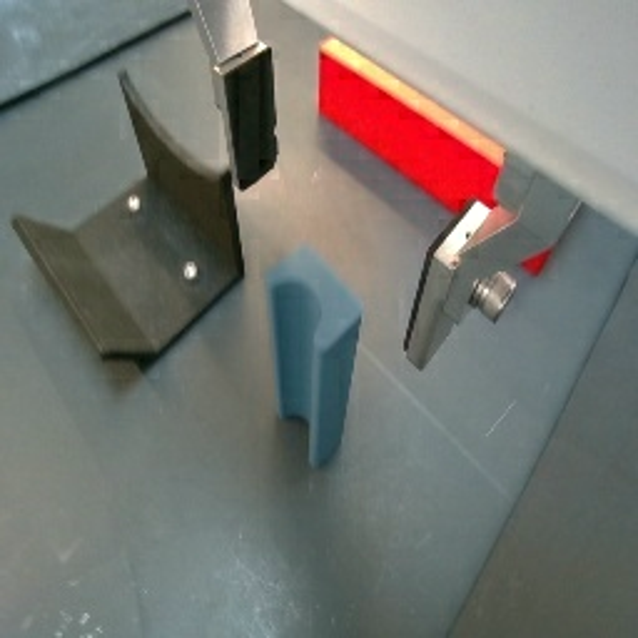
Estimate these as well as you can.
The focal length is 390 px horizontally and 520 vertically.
From where this photo was taken, how far away is the red board @ (x=412, y=128) (mm)?
The distance between the camera and the red board @ (x=412, y=128) comes out to 315 mm.

How far from the camera would you say the dark fixture @ (x=140, y=213) is (mm)?
The dark fixture @ (x=140, y=213) has a depth from the camera of 310 mm.

what is distance of the surface at (x=554, y=95) to the camera
Give it in mm.
Along the camera's viewing axis, the surface at (x=554, y=95) is 62 mm out.

